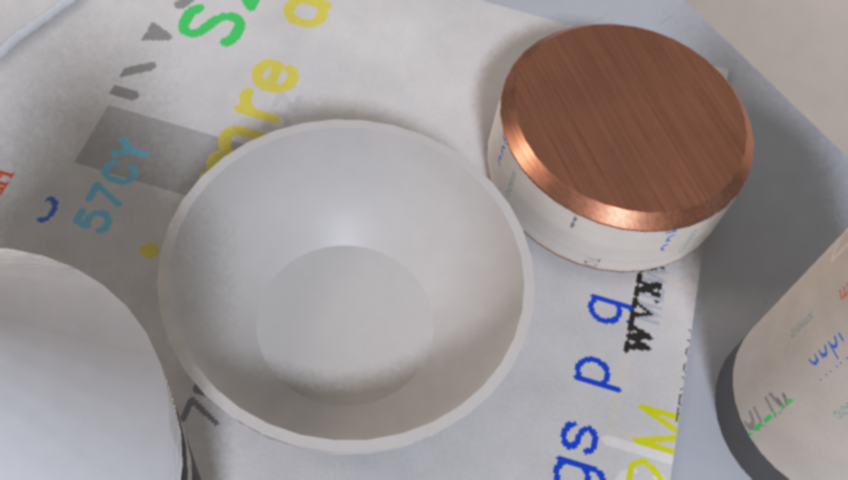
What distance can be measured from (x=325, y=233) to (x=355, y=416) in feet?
0.206

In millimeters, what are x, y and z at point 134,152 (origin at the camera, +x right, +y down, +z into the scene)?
(-99, -30, 321)

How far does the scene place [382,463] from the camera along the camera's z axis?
0.905 ft

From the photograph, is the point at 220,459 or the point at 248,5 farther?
the point at 248,5

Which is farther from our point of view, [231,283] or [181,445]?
[231,283]

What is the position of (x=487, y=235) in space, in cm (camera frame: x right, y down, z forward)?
(1.9, -0.1, 28.7)

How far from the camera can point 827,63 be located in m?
0.703

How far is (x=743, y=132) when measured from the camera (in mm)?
308

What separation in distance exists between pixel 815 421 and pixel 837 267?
44 millimetres

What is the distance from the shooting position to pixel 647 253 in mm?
303

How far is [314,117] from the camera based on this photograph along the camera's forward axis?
33.7 centimetres

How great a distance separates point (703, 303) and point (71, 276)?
0.731 ft

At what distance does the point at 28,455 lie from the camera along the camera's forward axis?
0.403 feet

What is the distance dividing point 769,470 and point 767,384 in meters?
0.031

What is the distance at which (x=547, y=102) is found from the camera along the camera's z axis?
12.04 inches

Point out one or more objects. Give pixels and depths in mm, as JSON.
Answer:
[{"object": "bowl", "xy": [345, 286], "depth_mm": 299}]

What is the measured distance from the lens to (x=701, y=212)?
29.3 cm
